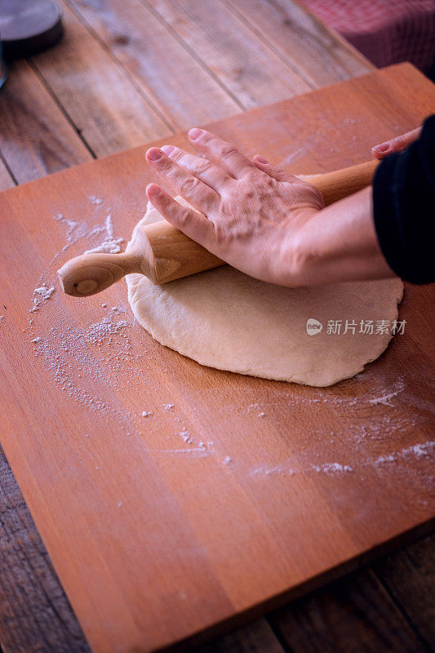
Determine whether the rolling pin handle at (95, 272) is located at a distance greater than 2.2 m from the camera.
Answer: No.
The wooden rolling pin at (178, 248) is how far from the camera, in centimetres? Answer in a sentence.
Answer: Seen from the camera, the wooden rolling pin at (178, 248) lies at a depth of 91.9 cm.
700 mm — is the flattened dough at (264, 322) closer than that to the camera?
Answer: No.
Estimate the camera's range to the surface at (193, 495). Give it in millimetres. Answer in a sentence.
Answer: The surface at (193, 495) appears at a camera distance of 832 mm.
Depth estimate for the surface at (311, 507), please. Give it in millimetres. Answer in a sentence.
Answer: Relative to the camera, the surface at (311, 507) sits at a depth of 824 mm.
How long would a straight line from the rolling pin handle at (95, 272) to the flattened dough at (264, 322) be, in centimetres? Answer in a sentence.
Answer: The straight-line distance between the rolling pin handle at (95, 272) and the flattened dough at (264, 322) is 18.4 cm.
